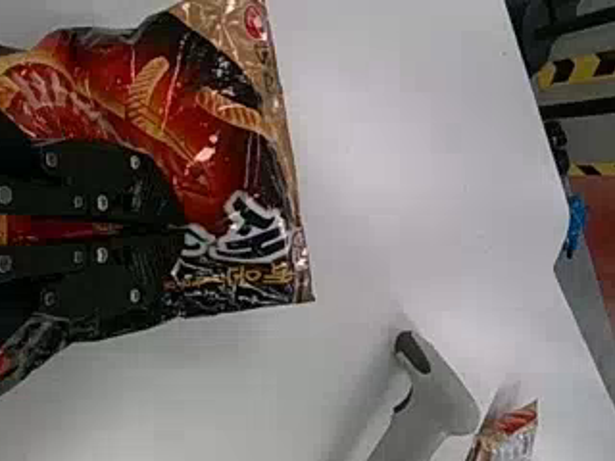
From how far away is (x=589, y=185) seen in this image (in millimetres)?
2728

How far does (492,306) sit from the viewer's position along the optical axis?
50.6cm

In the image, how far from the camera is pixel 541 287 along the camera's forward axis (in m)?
0.592

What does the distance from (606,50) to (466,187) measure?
2038 millimetres

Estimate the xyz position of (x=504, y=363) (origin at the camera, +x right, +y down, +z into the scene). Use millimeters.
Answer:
(260, 177, 543)

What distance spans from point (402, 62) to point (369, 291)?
203 mm

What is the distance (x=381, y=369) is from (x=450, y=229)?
0.161 metres

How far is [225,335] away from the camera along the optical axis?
28.1 cm

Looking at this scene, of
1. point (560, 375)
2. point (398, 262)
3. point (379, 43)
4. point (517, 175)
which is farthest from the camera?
point (560, 375)

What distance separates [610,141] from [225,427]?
8.337 feet

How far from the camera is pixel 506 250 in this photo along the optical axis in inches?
20.23

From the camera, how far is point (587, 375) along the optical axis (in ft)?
2.917

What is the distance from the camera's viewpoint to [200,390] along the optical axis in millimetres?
273

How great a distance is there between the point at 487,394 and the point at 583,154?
7.472 feet

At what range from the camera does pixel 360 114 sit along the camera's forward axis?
1.109 feet

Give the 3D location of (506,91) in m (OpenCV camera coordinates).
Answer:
(0.232, -0.162, 0.477)

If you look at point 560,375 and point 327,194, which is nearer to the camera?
point 327,194

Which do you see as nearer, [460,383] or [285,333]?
[285,333]

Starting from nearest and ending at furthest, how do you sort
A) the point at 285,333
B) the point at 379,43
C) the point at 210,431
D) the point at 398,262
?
the point at 210,431 < the point at 285,333 < the point at 379,43 < the point at 398,262

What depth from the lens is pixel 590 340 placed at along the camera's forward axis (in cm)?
307.5

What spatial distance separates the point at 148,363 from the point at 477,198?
0.373 metres

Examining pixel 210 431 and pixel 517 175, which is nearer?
pixel 210 431

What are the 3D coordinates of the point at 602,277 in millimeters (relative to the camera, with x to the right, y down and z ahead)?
(2244, 358, 3102)
